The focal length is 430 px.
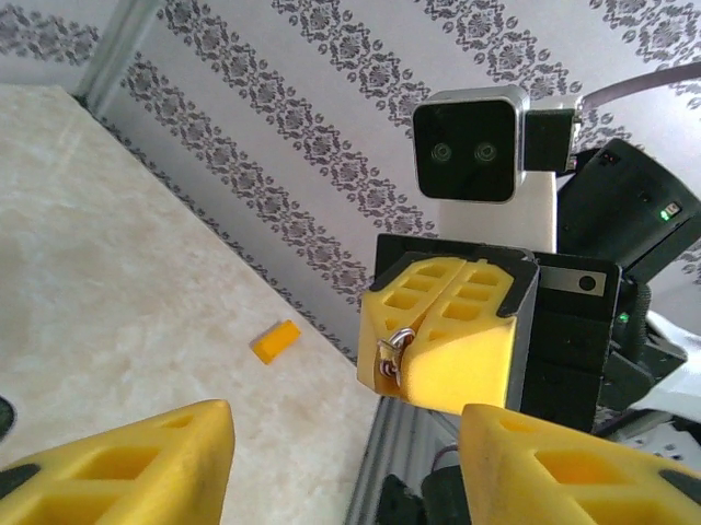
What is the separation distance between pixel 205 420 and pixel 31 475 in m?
0.027

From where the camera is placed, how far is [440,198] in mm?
187

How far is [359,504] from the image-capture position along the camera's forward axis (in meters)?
0.497

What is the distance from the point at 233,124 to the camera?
2.307 ft

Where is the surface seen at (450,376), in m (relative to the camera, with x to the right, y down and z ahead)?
(0.031, 0.032, 0.124)

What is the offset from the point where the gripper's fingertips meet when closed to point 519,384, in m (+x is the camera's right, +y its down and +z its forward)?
(0.061, 0.007, 0.056)

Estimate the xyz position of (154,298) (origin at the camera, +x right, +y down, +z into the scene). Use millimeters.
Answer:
(-224, 38, 511)

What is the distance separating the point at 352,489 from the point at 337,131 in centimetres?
49.8

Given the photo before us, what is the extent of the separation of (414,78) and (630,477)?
0.627m

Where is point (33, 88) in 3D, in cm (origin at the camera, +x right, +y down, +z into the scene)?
(-45.5, -26.2, 62.5)

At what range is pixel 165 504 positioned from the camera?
0.060m

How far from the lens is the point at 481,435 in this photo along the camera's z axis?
0.079m

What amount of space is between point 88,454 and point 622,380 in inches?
11.22

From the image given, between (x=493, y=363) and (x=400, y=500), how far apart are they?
46.2 centimetres

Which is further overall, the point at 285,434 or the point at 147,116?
the point at 147,116

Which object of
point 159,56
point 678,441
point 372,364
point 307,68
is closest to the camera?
point 372,364

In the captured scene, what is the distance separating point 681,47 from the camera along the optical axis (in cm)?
51.5

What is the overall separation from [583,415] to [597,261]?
60mm

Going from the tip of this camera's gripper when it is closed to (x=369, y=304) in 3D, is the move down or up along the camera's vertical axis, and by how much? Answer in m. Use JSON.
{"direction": "up", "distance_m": 0.021}

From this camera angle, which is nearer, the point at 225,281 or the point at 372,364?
the point at 372,364

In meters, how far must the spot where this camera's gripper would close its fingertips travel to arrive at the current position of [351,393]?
0.572

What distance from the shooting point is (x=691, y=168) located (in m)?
0.550

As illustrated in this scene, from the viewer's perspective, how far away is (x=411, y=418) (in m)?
0.696

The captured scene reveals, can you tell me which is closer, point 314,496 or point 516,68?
point 314,496

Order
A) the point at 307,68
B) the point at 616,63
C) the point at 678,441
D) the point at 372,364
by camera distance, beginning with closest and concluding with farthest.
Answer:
the point at 372,364
the point at 678,441
the point at 616,63
the point at 307,68

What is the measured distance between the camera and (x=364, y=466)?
552 millimetres

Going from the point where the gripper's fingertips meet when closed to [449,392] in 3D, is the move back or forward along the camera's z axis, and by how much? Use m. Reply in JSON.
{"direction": "forward", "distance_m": 0.031}
